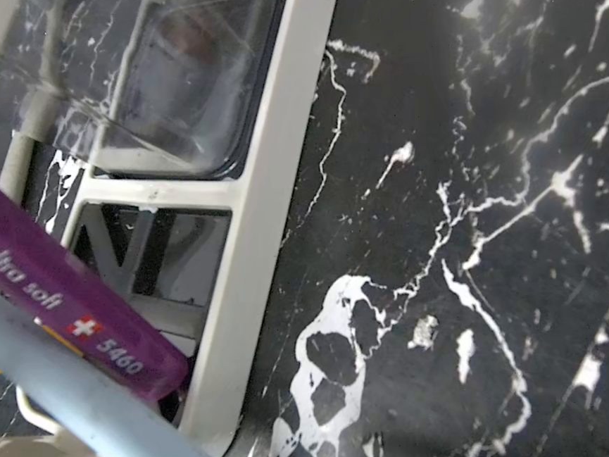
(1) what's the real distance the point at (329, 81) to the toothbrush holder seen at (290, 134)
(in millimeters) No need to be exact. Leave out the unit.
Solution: 22
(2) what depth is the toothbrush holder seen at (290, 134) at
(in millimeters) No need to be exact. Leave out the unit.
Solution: 144
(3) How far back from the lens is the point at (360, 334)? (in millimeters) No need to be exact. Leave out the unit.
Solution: 121
